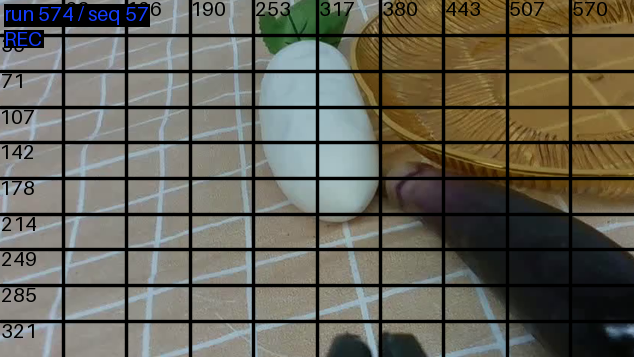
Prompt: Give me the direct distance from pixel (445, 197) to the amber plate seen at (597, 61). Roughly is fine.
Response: 15 cm

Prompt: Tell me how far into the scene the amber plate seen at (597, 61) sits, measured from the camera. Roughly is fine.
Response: 37 cm

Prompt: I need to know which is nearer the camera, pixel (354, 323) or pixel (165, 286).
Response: pixel (354, 323)

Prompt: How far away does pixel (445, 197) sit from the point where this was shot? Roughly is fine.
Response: 28 cm

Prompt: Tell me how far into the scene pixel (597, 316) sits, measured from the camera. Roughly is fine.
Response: 20 cm

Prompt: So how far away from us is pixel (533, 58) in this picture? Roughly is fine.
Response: 39 cm

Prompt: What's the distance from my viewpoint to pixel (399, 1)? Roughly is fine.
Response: 40 cm

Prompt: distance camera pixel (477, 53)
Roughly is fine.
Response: 40 cm

